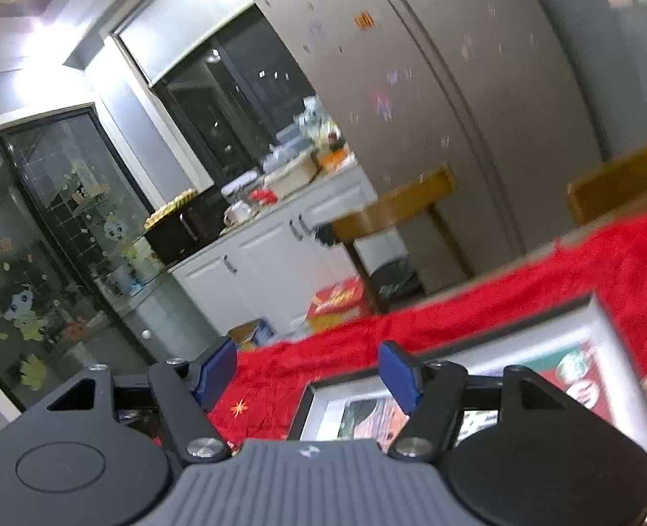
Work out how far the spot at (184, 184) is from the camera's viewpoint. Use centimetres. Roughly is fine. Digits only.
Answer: 224
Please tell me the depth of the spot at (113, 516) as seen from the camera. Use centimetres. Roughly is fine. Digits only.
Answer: 3
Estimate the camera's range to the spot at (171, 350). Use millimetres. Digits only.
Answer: 2091
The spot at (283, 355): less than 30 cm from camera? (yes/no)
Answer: no
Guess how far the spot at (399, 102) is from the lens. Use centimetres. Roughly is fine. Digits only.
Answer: 113
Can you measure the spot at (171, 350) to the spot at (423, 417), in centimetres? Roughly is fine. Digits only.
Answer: 231
